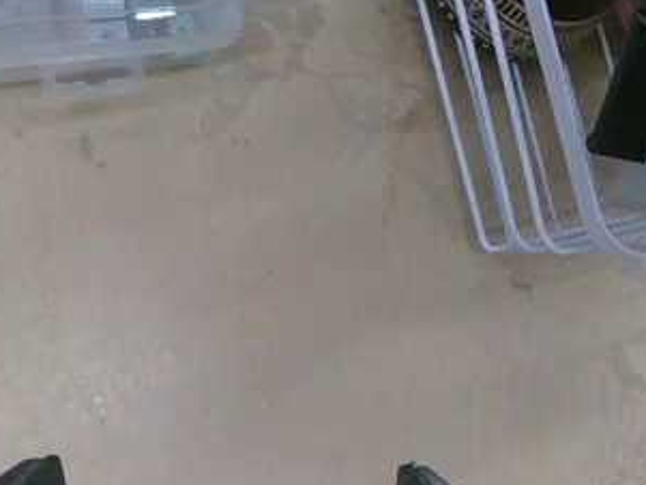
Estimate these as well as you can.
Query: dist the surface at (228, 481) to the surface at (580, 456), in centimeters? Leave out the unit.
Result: 19.2
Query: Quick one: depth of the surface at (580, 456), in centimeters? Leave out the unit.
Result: 47.9
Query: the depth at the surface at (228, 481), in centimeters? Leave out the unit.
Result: 40.0
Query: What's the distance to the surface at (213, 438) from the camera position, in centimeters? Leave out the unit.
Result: 40.0
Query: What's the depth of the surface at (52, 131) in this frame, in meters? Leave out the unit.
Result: 0.398
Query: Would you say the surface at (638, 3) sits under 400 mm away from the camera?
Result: yes
